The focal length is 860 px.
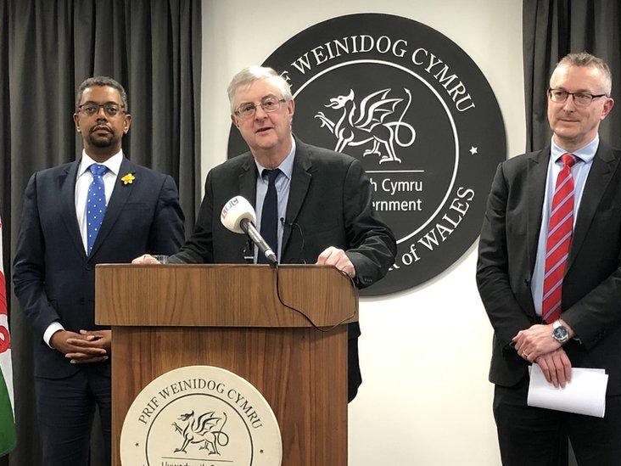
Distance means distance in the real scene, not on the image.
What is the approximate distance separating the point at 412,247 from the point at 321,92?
845mm

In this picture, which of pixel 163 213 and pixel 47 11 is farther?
pixel 47 11

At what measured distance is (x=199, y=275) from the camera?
5.96 feet

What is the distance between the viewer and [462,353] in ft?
12.7

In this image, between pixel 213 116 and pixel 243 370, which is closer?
pixel 243 370

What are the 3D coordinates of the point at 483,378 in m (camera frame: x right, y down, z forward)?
(0.78, 0.66, 3.86)

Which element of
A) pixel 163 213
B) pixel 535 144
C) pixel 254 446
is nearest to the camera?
pixel 254 446

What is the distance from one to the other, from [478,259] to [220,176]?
33.0 inches

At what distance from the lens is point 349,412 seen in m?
3.96

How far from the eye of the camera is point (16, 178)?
4.10 m

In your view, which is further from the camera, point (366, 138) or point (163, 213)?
point (366, 138)

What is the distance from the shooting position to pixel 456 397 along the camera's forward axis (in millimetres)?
3880

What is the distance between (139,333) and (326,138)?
229 cm

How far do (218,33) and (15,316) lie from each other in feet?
5.38

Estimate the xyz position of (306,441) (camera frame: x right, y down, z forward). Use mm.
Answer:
(-8, 444, 1830)

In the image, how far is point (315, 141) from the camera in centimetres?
402

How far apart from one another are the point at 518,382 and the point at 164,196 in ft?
4.70

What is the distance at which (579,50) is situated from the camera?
12.1ft

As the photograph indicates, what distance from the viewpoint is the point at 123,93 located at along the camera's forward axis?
10.8 ft

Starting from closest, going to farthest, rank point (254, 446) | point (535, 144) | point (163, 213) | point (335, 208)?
1. point (254, 446)
2. point (335, 208)
3. point (163, 213)
4. point (535, 144)

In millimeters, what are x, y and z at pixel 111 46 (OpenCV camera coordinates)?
(-947, -889, 4132)

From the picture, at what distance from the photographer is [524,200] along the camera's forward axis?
259 centimetres

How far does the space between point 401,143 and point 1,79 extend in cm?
195
